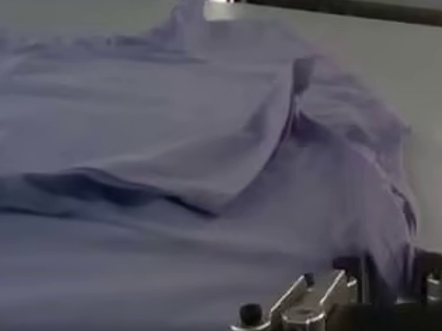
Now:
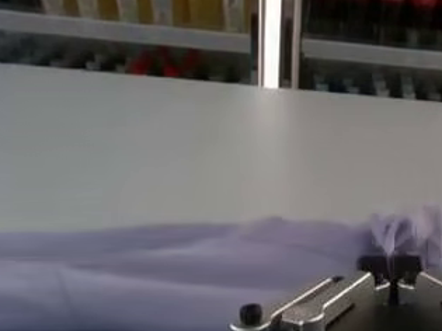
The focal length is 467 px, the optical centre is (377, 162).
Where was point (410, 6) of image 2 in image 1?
out of view
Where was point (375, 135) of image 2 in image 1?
[319, 40]
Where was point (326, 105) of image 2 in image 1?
[277, 18]
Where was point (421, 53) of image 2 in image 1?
out of view
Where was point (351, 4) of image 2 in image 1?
out of view
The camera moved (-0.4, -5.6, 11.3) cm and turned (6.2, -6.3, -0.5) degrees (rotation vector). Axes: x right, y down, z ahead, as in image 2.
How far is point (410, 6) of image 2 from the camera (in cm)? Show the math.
Same point in image 1: out of view, so can't triangulate
Depth ≈ 100.5 cm
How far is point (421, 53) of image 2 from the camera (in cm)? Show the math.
Same point in image 1: out of view, so can't triangulate
Depth ≈ 101.4 cm
